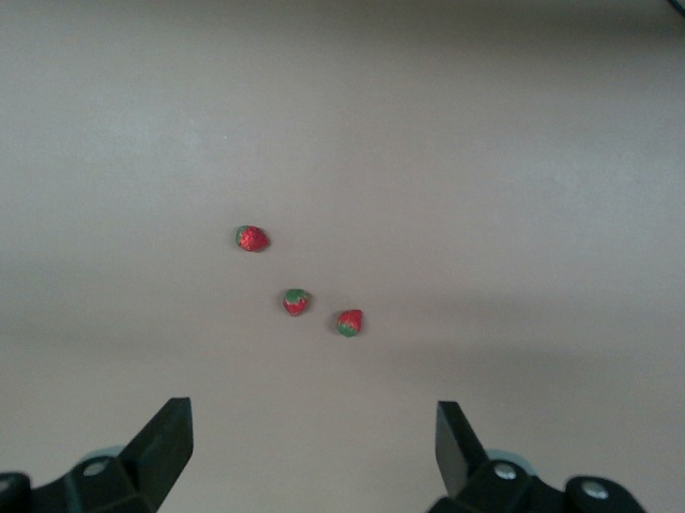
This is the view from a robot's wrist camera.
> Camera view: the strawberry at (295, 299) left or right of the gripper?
Left.
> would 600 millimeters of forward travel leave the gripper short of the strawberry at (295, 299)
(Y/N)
N.
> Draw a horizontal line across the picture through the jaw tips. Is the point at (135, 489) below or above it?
Below.
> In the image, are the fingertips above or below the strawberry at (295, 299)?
Below.
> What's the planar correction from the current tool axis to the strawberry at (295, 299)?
Left 48 millimeters, then down 34 millimeters.
